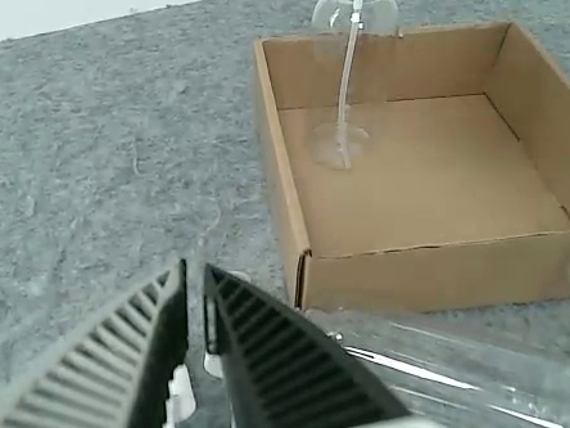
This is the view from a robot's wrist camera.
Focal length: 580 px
Please tell me whether the box located at (416, 269) or the surface at (116, 184) is farther from the camera.
A) the box located at (416, 269)
B) the surface at (116, 184)
Answer: B
Please tell me whether the surface at (356, 289) or the surface at (58, 176) is farther from the camera.
A) the surface at (58, 176)
B) the surface at (356, 289)
Answer: A
Please tell me whether the surface at (239, 307) or the surface at (476, 336) is farther from the camera.
A) the surface at (476, 336)
B) the surface at (239, 307)
Answer: A
Need depth of the surface at (460, 309) from the camera.
A) 0.030m
B) 0.289m
C) 0.063m
D) 0.135m
Answer: B
From where this photo was taken, how far away is the surface at (55, 296)?
A) 0.982m
B) 0.308m
C) 0.550m
Answer: B
If you stretched a string from the box located at (416, 269) straight to the surface at (55, 296), how long would it be?
A) 0.095m
B) 0.134m
C) 0.188m
Answer: C
